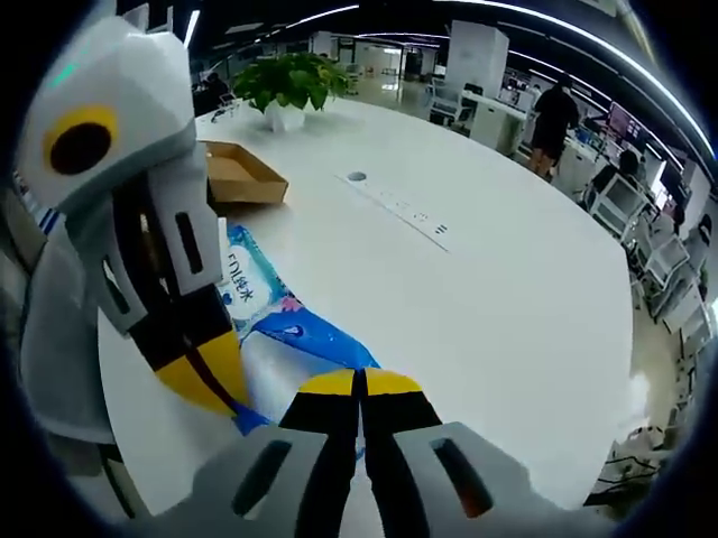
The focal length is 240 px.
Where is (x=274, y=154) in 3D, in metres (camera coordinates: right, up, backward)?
(-0.230, 0.297, -0.555)

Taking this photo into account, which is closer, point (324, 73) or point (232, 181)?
point (232, 181)

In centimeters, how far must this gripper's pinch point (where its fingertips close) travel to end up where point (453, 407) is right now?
14.0

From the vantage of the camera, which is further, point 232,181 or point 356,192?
point 356,192

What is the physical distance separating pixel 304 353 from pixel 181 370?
0.252 ft

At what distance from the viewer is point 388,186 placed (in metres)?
0.448

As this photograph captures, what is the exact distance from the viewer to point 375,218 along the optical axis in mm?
381

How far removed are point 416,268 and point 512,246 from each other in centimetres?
19.9

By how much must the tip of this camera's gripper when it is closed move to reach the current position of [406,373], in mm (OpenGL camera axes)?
(37, -57, -93)

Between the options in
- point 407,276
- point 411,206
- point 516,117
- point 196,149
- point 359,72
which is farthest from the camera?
point 359,72

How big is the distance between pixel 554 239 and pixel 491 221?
17.1 cm

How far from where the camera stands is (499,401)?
193mm

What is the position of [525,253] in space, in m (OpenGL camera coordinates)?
(0.293, 0.019, -0.344)

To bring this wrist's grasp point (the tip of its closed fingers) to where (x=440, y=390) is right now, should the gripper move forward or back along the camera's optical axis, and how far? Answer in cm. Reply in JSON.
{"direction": "forward", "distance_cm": 8.0}

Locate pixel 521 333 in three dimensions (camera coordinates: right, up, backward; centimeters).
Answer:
(21.1, -9.0, -24.7)

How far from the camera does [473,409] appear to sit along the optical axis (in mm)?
191

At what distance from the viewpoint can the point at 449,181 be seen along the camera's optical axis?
48.4 centimetres

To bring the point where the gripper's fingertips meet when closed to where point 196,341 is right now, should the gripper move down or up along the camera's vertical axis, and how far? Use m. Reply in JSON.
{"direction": "up", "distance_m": 0.022}

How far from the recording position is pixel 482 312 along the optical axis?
10.59 inches

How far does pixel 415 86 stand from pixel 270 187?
5742mm

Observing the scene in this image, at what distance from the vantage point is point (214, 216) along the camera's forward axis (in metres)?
0.086

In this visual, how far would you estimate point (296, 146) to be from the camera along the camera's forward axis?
59.0cm

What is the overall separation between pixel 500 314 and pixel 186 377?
0.326m

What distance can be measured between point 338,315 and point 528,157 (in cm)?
293.9

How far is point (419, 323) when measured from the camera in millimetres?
260

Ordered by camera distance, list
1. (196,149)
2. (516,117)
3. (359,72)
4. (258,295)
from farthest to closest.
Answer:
(359,72), (516,117), (258,295), (196,149)

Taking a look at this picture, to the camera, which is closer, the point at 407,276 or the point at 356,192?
the point at 407,276
